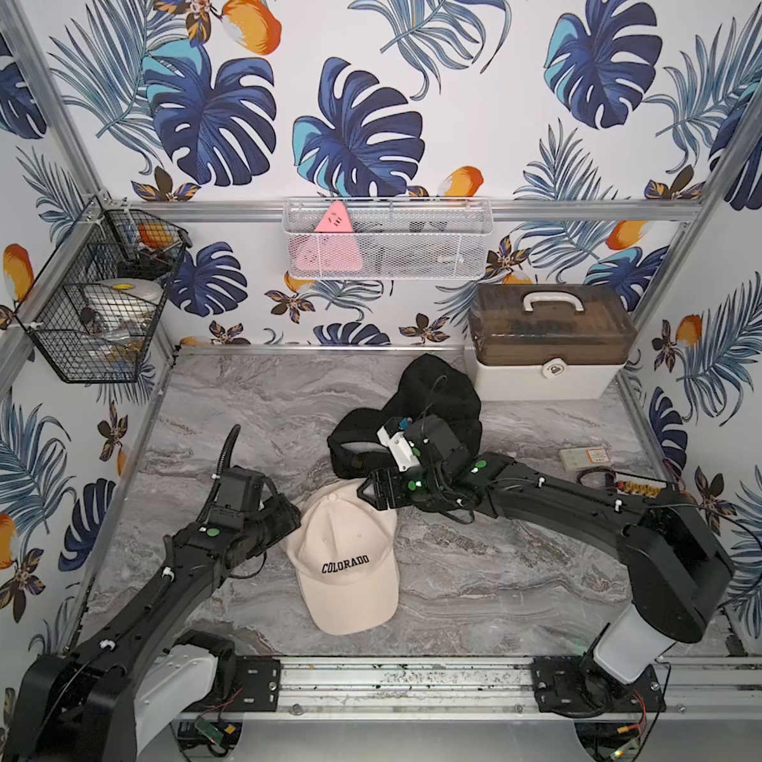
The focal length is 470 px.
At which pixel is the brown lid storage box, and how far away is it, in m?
(545, 341), 1.022 m
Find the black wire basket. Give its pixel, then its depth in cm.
(93, 319), 85.8 cm
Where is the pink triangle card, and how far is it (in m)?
(333, 243), 0.937 m
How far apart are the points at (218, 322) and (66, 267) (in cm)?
43.9
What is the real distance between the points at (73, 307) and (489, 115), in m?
0.792
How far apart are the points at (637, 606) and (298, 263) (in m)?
0.769
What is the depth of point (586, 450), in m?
1.029
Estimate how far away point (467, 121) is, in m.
0.835
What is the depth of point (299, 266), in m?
0.923
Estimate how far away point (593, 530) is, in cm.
50.9
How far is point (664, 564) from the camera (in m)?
0.451
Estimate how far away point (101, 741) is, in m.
0.396
